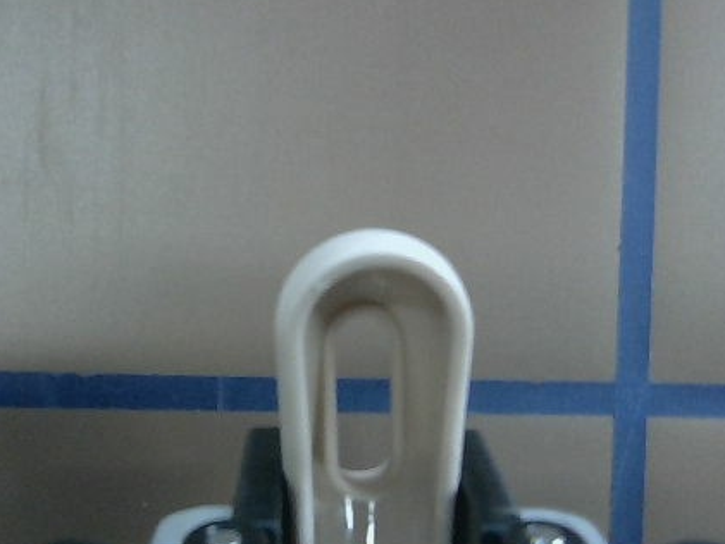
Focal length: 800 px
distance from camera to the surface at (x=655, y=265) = 0.24 metres.
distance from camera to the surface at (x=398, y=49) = 0.23 metres.
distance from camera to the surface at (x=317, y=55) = 0.23 metres.
